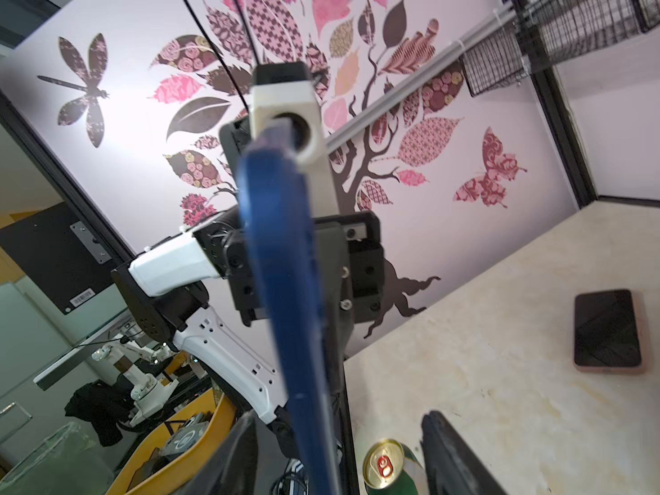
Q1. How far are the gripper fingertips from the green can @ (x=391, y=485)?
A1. 286 mm

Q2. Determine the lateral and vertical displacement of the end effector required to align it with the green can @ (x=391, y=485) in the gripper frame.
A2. right 52 mm, then down 253 mm

